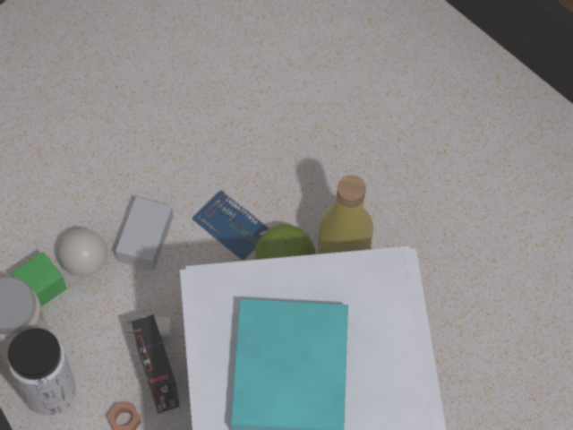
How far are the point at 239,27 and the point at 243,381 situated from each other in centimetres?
65.7

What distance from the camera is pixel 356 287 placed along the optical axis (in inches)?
52.87

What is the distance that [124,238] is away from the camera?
1614 millimetres

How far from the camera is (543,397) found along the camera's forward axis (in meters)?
1.56

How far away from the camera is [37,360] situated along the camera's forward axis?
143.5 centimetres

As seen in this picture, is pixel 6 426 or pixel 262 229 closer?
pixel 6 426

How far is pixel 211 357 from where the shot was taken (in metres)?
1.31

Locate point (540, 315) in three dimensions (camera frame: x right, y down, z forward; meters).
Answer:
(0.301, 0.119, 1.610)

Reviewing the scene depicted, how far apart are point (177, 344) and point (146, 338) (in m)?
0.09

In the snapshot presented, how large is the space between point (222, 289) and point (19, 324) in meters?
0.27

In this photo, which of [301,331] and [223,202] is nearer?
[301,331]

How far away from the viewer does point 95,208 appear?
1.66 meters

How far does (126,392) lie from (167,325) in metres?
0.09

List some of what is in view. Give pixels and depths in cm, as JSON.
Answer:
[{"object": "block", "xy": [41, 278], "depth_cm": 157.7}, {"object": "box", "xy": [156, 364], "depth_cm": 148.6}]

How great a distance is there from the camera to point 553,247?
1651 mm

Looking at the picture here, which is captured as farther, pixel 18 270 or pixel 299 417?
pixel 18 270

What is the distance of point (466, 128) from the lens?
67.88 inches

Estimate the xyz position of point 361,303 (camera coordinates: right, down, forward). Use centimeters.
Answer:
(7.3, 8.7, 133.5)
